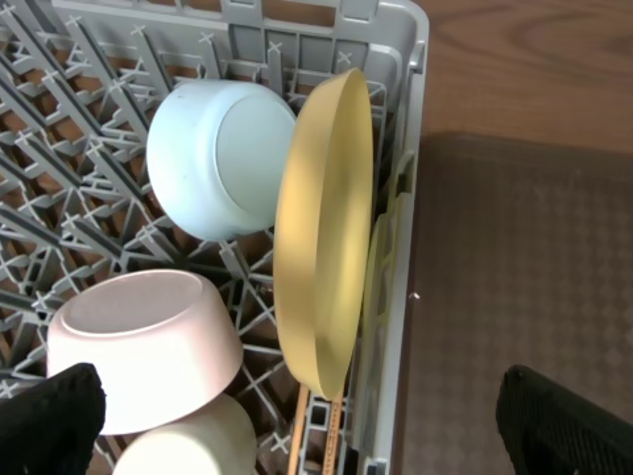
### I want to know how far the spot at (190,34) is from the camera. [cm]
It's 37.8 cm away.

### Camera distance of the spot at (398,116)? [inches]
About 12.9 in from the camera.

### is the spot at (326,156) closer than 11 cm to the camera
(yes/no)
No

